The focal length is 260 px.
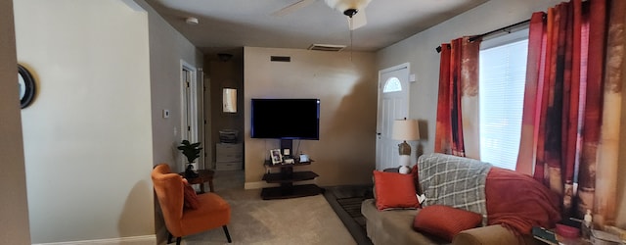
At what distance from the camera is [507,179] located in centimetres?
197

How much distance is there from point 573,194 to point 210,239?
3019 mm

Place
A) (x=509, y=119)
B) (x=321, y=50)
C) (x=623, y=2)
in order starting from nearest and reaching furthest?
(x=623, y=2), (x=509, y=119), (x=321, y=50)

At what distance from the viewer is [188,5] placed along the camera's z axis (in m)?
2.51

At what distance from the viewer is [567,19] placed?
5.60 feet

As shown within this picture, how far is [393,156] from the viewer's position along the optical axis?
13.0 feet

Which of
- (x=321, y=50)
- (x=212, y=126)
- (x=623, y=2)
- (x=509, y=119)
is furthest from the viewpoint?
(x=212, y=126)

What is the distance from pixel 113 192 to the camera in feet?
8.10

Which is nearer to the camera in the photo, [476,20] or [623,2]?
[623,2]

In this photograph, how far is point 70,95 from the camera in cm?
234

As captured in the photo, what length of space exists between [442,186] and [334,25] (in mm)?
2094

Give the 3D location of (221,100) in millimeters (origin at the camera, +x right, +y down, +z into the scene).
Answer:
(-2024, -487, 5820)

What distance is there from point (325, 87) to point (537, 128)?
9.75 ft

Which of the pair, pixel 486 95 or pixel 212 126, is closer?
pixel 486 95

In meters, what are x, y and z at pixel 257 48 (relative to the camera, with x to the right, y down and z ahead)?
(-0.88, -1.17, 4.18)

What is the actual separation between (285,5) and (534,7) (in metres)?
2.02

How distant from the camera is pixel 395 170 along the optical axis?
11.1 feet

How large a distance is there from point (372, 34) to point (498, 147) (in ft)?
6.59

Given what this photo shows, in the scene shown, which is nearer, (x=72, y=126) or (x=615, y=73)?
(x=615, y=73)

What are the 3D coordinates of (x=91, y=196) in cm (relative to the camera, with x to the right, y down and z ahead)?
(-205, 68, 244)

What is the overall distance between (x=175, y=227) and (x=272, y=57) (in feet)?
9.16

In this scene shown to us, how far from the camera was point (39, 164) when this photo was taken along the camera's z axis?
7.74 feet

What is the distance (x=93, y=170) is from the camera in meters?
2.43
